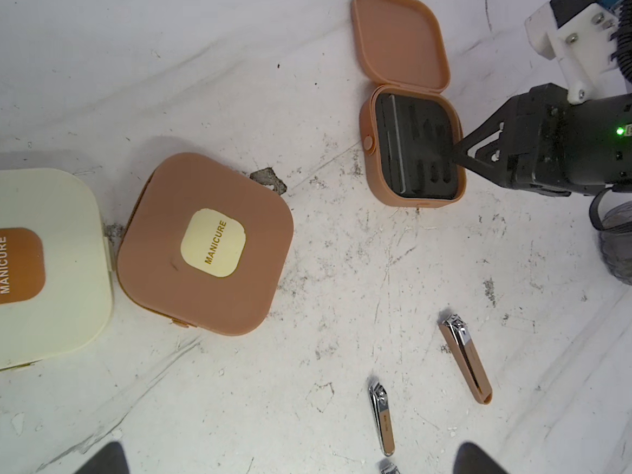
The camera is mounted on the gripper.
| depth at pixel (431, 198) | 36.5cm |
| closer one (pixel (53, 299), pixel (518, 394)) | Pixel (53, 299) |
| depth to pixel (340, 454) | 28.7cm |
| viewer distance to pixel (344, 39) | 37.3cm |
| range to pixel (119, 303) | 24.2cm |
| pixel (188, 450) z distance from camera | 24.1cm |
